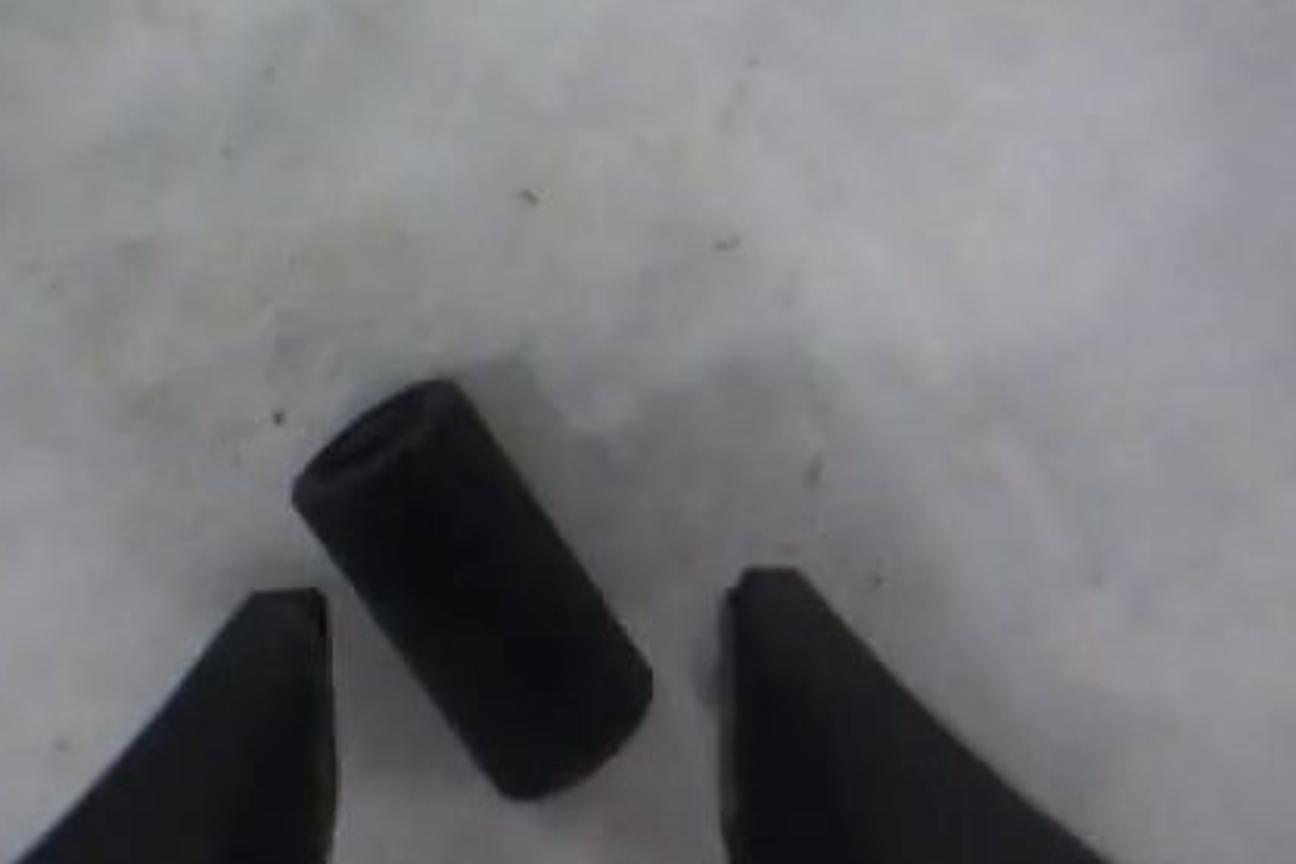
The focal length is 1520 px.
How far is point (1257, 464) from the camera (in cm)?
14.2
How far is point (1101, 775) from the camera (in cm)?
14.9
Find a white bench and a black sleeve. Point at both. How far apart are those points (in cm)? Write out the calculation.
White bench: at (1002, 10), depth: about 13.5 cm
Black sleeve: at (477, 585), depth: about 13.1 cm
Difference across the image: about 6.8 cm
Depth difference = 13.5 - 13.1 = 0.4 cm
Total distance = sqrt(difference across the image^2 + depth difference^2) = sqrt(6.8^2 + 0.4^2) = 6.8 cm
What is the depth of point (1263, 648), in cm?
14.5
